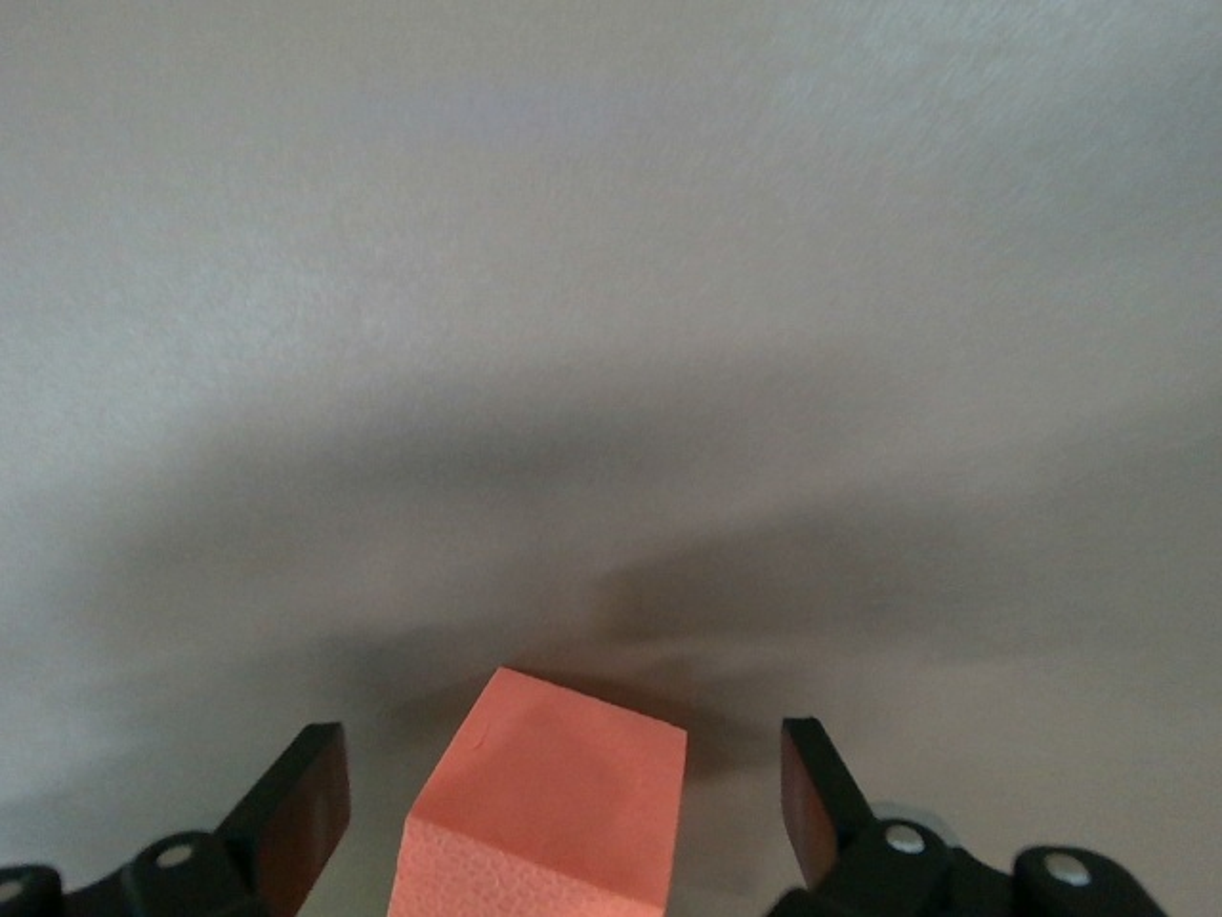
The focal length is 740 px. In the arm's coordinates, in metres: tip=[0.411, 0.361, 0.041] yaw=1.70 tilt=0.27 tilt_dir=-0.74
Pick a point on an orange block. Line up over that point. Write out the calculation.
Orange block: at (545, 816)
Spot straight below the gripper: (608, 631)
Offset right in the picture ≈ -0.004 m
Offset up in the picture ≈ -0.020 m
Picture right, in the arm's axes = (cos(yaw), sin(yaw)) = (cos(1.70), sin(1.70)) = (-0.129, 0.992)
Picture up, in the arm's axes = (-sin(yaw), cos(yaw)) = (-0.992, -0.129)
Move = offset right * picture right + offset up * picture up = -0.004 * (-0.129, 0.992) + (-0.020) * (-0.992, -0.129) = (0.020, -0.001) m
New position = tip + move = (0.411, 0.361) + (0.020, -0.001) = (0.431, 0.360) m
Distance to move = sqrt(0.020^2 + (-0.001)^2) = 0.02002 m
Lined up before moving (within 0.02 m)? 0.02002 >= 0.02, so no
